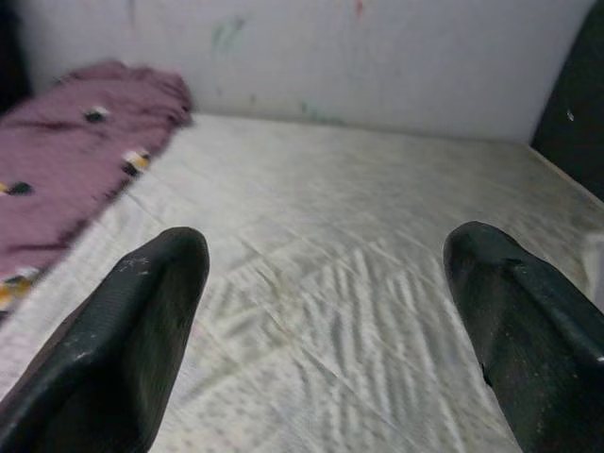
The point at x=397, y=298 vs the point at x=108, y=281, which is nearer the lens? Format: JSON
Answer: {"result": "point at x=108, y=281"}
Range to the point at x=343, y=393 (cm)? Format: JSON
Answer: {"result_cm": 49.2}
The point at x=397, y=298 from the point at x=343, y=393, distance (cm)? Format: JSON
Answer: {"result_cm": 21.0}
At what distance from the camera does the point at x=569, y=306 appear (cm)? Format: JSON
Answer: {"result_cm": 6.2}
Does the camera see the point at x=574, y=369 from a shorter distance than the point at x=404, y=377? Format: JSON
Answer: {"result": true}
